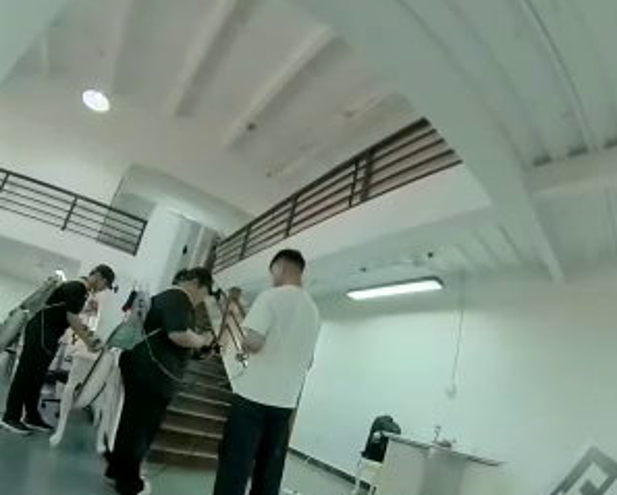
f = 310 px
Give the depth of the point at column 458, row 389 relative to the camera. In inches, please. ~111.8 in
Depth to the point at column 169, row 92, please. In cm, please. ~637.1 cm
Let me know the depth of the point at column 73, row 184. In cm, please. ~551.3 cm
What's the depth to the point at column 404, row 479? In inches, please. ~91.4 in
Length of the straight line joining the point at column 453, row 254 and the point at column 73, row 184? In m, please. ~6.693 m
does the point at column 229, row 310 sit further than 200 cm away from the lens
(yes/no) Yes
